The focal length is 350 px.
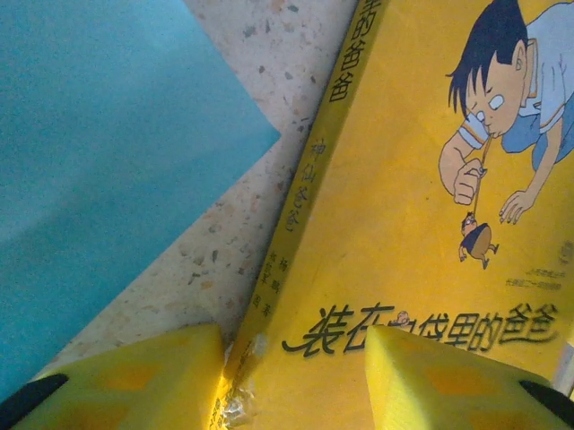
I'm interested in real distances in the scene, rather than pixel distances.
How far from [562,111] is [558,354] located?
0.116m

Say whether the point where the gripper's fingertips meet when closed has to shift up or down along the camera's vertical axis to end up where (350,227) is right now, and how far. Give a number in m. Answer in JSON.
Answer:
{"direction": "up", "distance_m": 0.031}

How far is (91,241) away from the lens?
0.068 metres

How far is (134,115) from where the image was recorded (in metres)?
0.066

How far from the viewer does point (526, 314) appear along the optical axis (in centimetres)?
14.2

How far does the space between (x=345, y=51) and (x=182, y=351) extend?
7.9cm

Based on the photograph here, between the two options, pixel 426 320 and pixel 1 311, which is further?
pixel 426 320

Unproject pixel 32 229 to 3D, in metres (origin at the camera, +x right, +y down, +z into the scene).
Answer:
(-0.046, 0.003, 0.062)

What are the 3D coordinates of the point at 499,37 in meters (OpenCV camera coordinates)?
(0.061, -0.051, 0.099)

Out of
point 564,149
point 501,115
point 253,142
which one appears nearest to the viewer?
point 253,142

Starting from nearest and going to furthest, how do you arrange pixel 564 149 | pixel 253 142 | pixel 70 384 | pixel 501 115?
pixel 70 384 < pixel 253 142 < pixel 501 115 < pixel 564 149

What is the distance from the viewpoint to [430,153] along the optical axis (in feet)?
0.317

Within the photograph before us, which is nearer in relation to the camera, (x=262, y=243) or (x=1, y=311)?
(x=1, y=311)

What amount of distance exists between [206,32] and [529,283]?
0.481ft

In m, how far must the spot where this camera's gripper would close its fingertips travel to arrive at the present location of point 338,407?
0.029

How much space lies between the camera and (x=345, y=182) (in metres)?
0.085

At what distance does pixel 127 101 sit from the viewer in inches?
2.56

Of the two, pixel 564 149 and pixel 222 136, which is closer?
pixel 222 136

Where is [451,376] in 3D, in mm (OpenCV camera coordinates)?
(32, 31, 67)

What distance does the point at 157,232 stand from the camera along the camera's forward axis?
7.5 cm

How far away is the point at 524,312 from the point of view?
0.141 meters

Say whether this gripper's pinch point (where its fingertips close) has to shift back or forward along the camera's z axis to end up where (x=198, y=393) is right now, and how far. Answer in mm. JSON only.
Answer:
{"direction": "back", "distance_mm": 20}

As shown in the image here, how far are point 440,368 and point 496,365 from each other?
11 millimetres

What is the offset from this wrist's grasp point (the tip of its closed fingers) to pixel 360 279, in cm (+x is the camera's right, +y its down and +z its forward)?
(1.9, -1.6, 0.2)

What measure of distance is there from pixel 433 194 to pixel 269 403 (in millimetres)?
74

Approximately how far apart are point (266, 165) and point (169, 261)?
0.032 m

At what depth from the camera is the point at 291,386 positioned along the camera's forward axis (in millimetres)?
94
